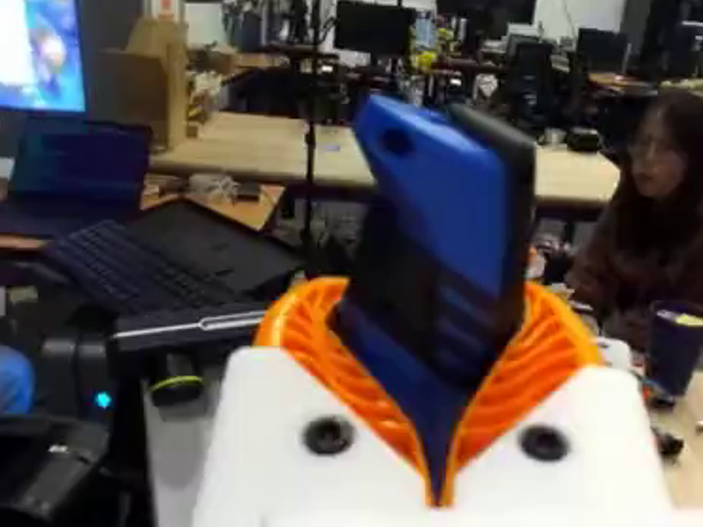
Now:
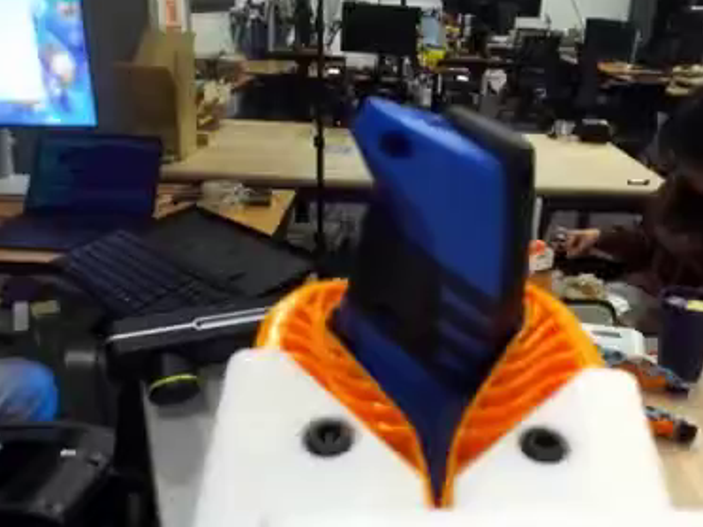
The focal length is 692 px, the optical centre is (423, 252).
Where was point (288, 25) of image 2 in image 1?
[281, 20]
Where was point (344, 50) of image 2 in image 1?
[337, 47]
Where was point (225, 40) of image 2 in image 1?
[218, 32]
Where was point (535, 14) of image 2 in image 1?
[528, 21]
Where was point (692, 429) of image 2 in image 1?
[678, 444]
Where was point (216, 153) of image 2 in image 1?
[205, 146]
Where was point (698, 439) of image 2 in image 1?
[683, 453]
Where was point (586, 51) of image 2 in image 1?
[578, 61]
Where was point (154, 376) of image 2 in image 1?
[157, 376]
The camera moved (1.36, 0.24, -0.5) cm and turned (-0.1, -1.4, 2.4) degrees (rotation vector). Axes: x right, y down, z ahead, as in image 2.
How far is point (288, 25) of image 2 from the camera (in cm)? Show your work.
Match in image 1: (281, 20)
Lens distortion: small
Without the rotation = (281, 20) rotated by (0.1, 1.4, -2.4) degrees = (289, 26)
Disparity in x = 289 − 288 = 1 px, too small to triangulate
Depth by eye ≈ 493.8 cm
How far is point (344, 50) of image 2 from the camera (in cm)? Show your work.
Match in image 1: (337, 47)
Lens distortion: small
Without the rotation = (337, 47) rotated by (0.1, 1.4, -2.4) degrees = (346, 50)
Disparity in x = 346 − 344 = 2 px, too small to triangulate
Depth by eye ≈ 444.3 cm
